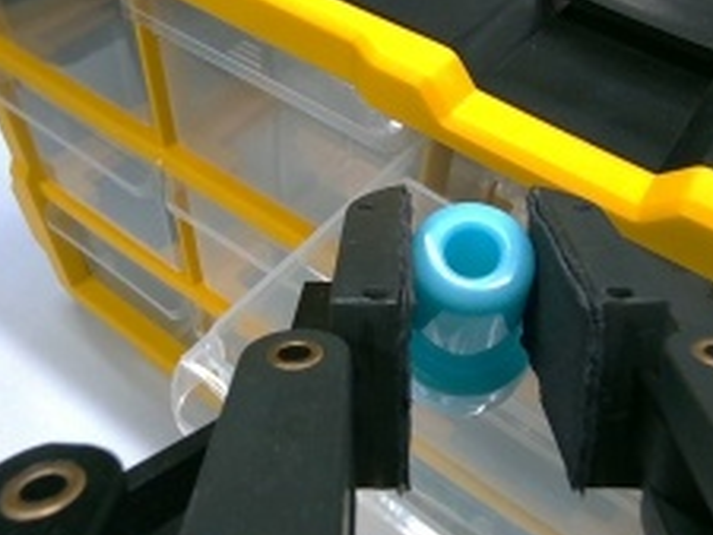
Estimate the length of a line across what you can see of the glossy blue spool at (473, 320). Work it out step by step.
True size: about 2.8 cm
Opposite edges: (473, 204), (473, 397)
Size in the image = 397 - 204 = 193 px
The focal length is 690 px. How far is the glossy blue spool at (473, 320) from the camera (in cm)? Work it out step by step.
Distance from the camera = focal length * true size / size in the image = 690 * 2.8 / 193 = 10.0 cm
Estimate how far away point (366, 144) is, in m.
0.196
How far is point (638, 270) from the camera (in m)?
0.081
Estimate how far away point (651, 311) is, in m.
0.075
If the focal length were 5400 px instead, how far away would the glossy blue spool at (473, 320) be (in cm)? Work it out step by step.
Distance from the camera = focal length * true size / size in the image = 5400 * 2.8 / 193 = 78.3 cm
